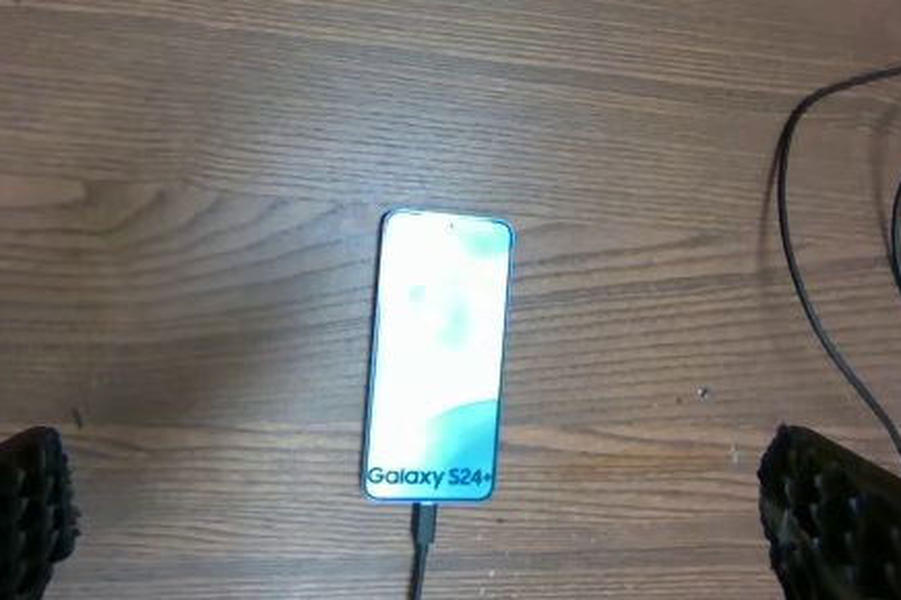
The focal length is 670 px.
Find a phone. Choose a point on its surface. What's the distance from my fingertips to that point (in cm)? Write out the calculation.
Where the fingertips would meet: pixel (387, 467), depth ≈ 9.5 cm
Phone: pixel (445, 251), depth ≈ 37.4 cm
Ahead = object depth - fingertip depth = 37.4 - 9.5 = 27.9 cm
Right of the fingertips ≈ 2.9 cm
Down from the fingertips ≈ -2.1 cm
Total distance = √(ahead² + right² + down²) = √(27.9² + 2.9² + (-2.1)²) = 28.1 cm
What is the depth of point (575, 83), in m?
0.41
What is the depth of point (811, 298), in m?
0.44
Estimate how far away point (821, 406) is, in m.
0.43
